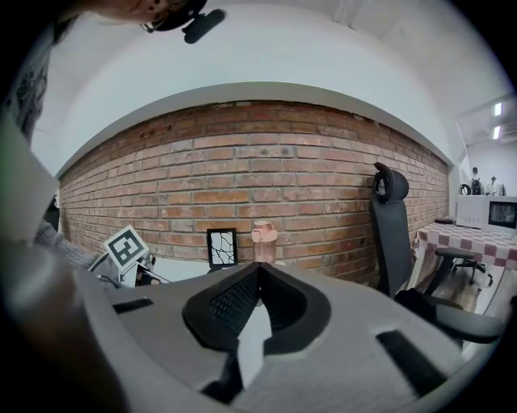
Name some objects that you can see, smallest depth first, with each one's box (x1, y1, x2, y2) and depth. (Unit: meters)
pink bottle: [251, 221, 278, 263], 0.362 m
black framed panel: [207, 228, 238, 269], 0.437 m

